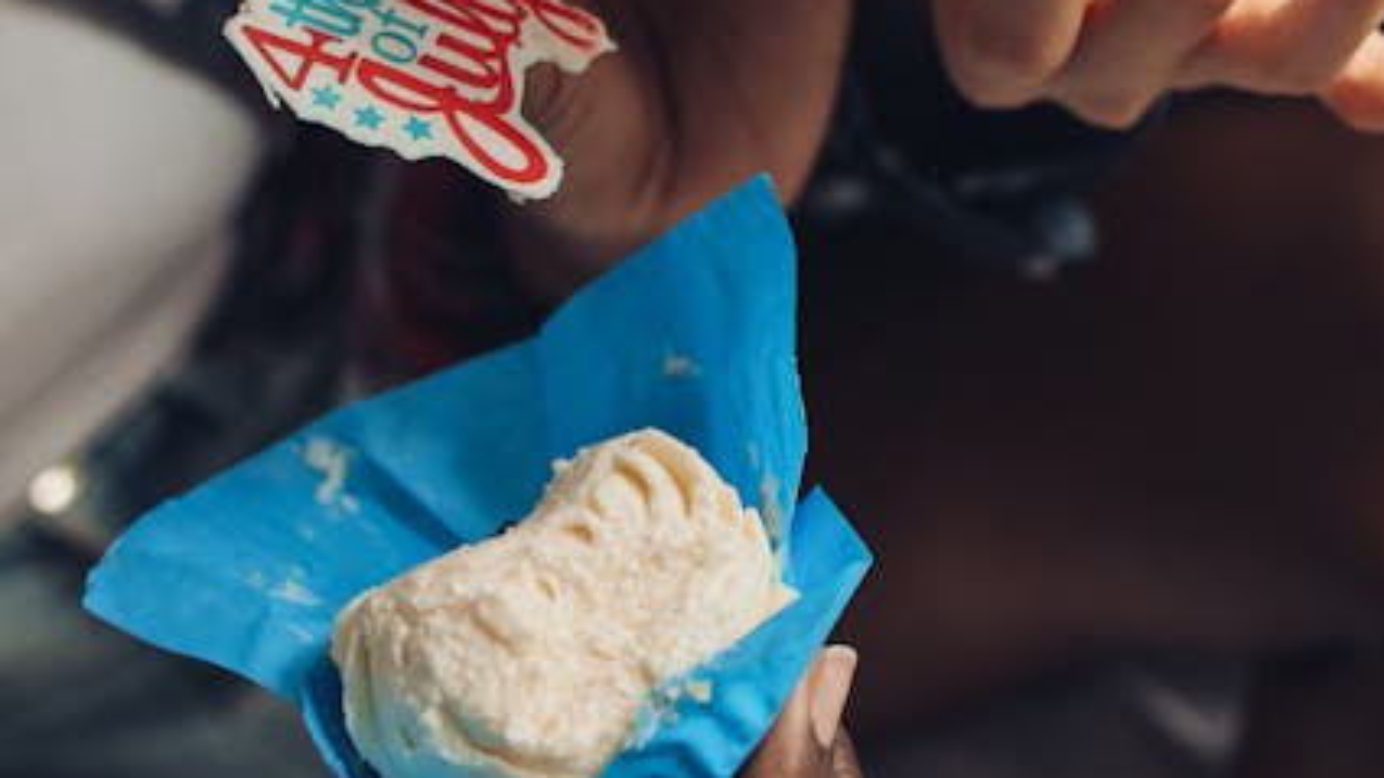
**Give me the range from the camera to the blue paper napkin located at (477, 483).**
Looks like 43.9 cm.

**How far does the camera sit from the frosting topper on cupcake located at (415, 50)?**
It's roughly 40.6 cm from the lens.

